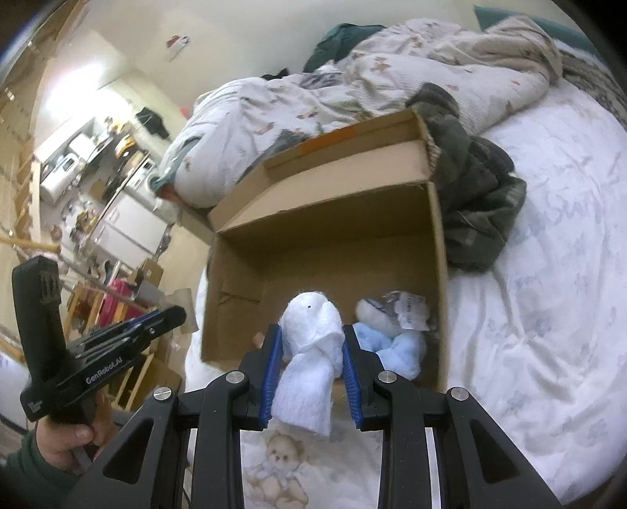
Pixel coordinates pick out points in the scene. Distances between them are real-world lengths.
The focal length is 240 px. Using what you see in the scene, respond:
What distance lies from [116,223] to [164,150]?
50.81 inches

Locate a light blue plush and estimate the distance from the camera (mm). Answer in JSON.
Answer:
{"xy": [396, 345], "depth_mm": 208}

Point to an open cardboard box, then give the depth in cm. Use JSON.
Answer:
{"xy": [325, 219], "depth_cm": 26.7}

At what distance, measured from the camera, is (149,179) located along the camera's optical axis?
92.32 inches

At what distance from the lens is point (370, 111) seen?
369 millimetres

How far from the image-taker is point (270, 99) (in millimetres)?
677

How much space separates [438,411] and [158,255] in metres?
2.954

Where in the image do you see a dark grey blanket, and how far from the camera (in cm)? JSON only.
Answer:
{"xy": [477, 204], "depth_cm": 22.3}

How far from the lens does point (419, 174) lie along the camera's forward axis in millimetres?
188

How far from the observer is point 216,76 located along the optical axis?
116.4 cm

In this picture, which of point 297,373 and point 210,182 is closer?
point 297,373

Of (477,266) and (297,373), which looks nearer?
(297,373)

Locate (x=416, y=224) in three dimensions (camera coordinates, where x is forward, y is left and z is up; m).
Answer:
(0.254, -0.119, 0.053)

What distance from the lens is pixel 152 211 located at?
2.422 m

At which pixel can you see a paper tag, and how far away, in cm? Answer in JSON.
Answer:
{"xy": [412, 311], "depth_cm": 23.1}

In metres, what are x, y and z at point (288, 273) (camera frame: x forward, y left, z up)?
(0.372, 0.036, -0.003)

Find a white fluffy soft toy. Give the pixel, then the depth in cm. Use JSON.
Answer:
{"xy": [309, 376], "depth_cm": 10.0}

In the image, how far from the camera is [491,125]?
0.306m

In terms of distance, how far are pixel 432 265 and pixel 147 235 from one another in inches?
115.87

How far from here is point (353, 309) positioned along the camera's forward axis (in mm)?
297

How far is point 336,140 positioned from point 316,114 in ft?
0.996
